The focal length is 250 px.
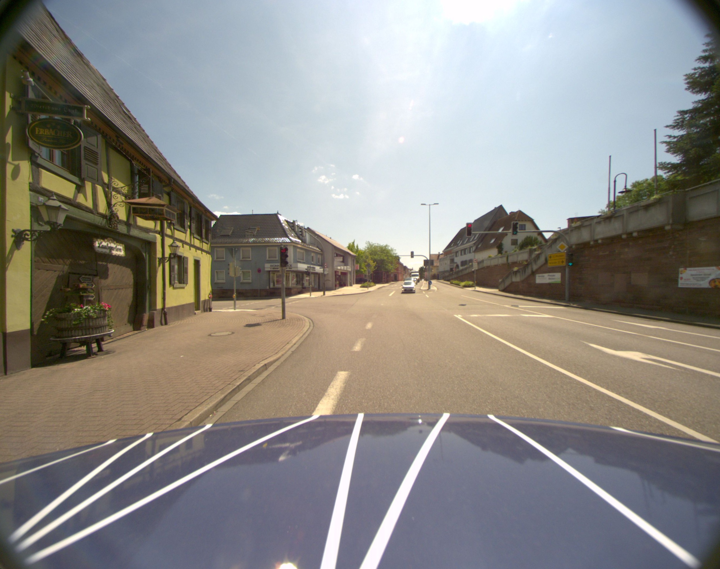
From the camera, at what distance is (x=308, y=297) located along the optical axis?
28.8 m

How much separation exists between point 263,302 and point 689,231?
2718 centimetres

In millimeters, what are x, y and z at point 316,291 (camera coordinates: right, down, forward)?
(-6544, 623, 37007)

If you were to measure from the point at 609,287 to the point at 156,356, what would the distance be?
21819mm

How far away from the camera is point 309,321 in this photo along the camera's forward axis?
12009 millimetres

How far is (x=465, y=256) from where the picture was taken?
61.7 meters

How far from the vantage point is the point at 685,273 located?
36.5 ft

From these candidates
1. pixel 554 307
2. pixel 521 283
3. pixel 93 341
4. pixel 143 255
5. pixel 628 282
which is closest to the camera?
pixel 93 341

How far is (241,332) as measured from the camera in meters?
9.16

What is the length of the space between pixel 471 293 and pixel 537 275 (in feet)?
29.5

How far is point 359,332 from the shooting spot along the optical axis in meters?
8.89

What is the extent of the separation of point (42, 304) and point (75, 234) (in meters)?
1.81

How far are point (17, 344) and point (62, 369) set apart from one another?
930 mm

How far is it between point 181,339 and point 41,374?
10.3 feet

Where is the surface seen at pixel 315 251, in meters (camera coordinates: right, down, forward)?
(-6.60, -5.26, 36.66)

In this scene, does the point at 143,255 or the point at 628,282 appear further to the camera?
the point at 628,282

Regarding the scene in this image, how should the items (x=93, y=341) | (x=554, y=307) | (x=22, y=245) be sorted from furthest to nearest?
(x=554, y=307) > (x=93, y=341) > (x=22, y=245)

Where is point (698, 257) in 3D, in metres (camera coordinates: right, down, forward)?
(14.20, -1.23, 10.64)

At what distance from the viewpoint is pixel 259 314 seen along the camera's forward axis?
48.6 ft

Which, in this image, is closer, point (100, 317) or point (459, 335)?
point (100, 317)

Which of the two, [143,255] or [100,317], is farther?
[143,255]

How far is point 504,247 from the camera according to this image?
153 feet

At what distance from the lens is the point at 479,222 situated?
210 feet
